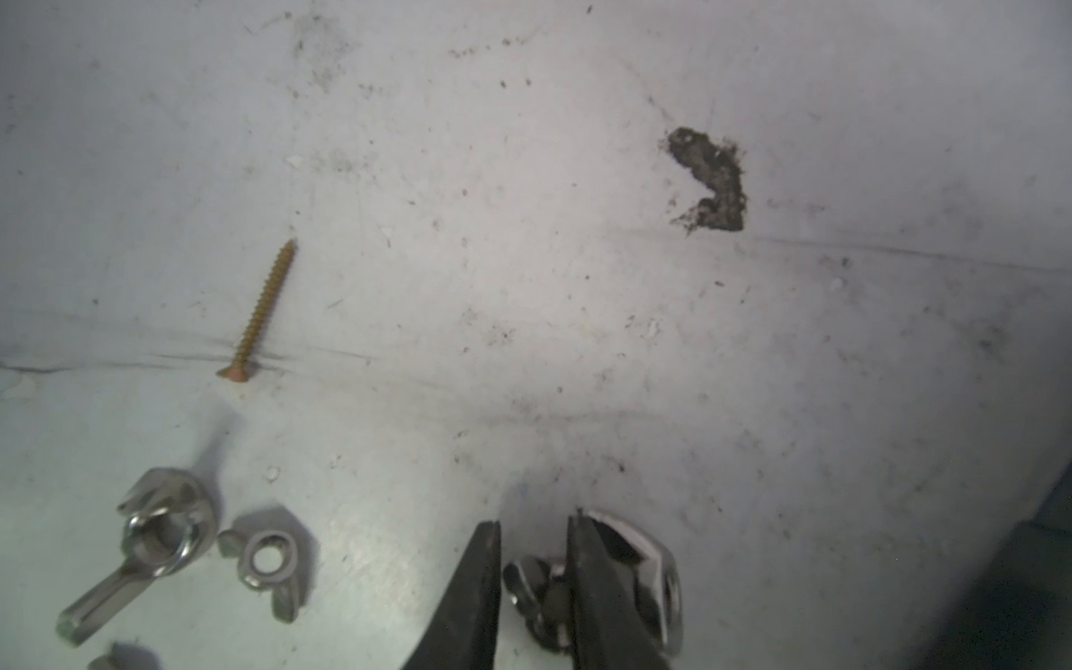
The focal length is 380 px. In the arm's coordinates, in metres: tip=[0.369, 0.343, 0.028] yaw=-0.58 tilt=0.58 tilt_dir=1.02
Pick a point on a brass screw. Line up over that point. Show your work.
Brass screw: at (232, 373)
Going straight down, the gripper lands at: (525, 525)
Offset right in the picture ~ -0.078 m
Offset up in the picture ~ 0.039 m
Picture right, in the arm's axes = (cos(yaw), sin(yaw)) = (cos(-0.58), sin(-0.58)) = (0.836, -0.548)
Picture up, in the arm's axes = (-sin(yaw), cos(yaw)) = (0.548, 0.836)
Move = offset right * picture right + offset up * picture up = -0.078 * (0.836, -0.548) + 0.039 * (0.548, 0.836) = (-0.044, 0.075) m
Target = tip + move = (0.369, 0.343) + (-0.044, 0.075) = (0.325, 0.418) m
Distance to move = sqrt((-0.044)**2 + 0.075**2) = 0.087 m
Lined up already (within 0.02 m)? 0.087 >= 0.02, so no
